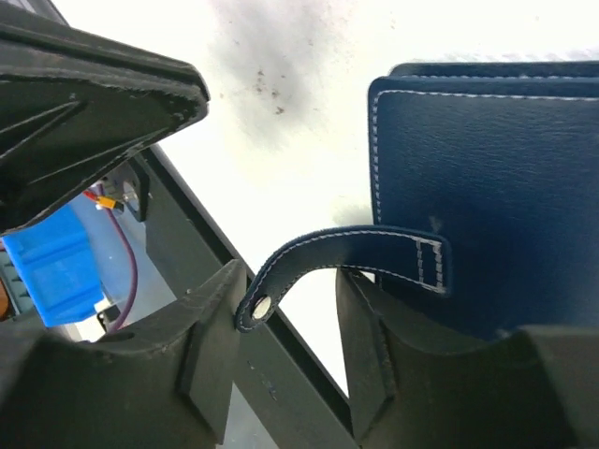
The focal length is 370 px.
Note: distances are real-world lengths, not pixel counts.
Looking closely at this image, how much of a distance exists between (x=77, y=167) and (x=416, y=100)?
0.11 metres

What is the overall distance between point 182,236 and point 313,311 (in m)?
0.15

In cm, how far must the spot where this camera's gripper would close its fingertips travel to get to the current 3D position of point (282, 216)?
5.3

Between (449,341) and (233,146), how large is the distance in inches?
6.43

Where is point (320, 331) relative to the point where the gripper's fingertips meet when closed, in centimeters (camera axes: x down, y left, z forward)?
(4.4, -1.6, 6.4)

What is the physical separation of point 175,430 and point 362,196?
10.6 cm

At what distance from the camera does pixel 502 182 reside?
8.7cm

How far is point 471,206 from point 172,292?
14.30 inches

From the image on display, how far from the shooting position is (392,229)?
11.2 cm

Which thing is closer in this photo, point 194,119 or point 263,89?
point 194,119

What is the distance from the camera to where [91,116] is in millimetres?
108

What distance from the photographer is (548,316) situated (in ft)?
0.31

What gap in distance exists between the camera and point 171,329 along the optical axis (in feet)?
0.26

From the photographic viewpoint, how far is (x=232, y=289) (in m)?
0.12

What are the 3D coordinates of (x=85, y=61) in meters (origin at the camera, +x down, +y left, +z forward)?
(-0.045, 0.059, 0.101)

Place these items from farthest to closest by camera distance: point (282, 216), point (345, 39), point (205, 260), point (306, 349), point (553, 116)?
point (205, 260)
point (306, 349)
point (282, 216)
point (345, 39)
point (553, 116)

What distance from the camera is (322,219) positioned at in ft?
0.57

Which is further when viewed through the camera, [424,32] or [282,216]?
[282,216]

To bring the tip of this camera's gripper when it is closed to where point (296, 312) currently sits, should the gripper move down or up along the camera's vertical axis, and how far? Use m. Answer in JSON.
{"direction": "down", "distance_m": 0.036}

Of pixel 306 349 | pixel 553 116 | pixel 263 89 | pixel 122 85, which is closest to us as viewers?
pixel 553 116

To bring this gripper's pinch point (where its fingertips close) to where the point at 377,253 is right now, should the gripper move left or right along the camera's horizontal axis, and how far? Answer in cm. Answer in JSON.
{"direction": "right", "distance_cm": 2.9}

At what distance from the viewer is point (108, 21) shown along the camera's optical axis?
10.36 inches

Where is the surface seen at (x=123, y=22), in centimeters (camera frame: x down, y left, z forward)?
(-13.6, 11.8, 24.6)

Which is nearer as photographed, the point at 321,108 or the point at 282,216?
the point at 321,108

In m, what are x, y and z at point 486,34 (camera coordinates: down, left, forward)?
(-0.050, -0.049, 0.095)

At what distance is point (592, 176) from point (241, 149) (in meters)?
0.16

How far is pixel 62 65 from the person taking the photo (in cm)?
9.6
